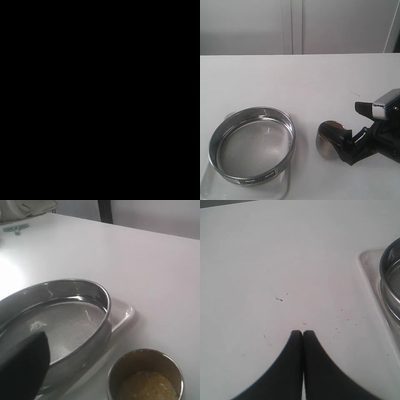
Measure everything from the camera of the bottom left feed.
Q: Distance of the sieve at column 101, row 325 from the lens? Roughly is fine.
A: 27 cm.
Q: Is the golden grains at column 148, row 385 still farther away than 2.8 cm along the line the tool tip is pointing? Yes or no?
A: Yes.
Q: how far left-right is the golden grains at column 148, row 385 relative to the hand
Roughly is fine.
A: 2 cm to the right.
Q: Determine whether the gripper is lined up with the sieve at column 101, row 325 to a tolerance of 4 cm. Yes or no?
A: No.
Q: To point my fingers straight at the golden grains at column 148, row 385, up or down in my image?
A: Down.
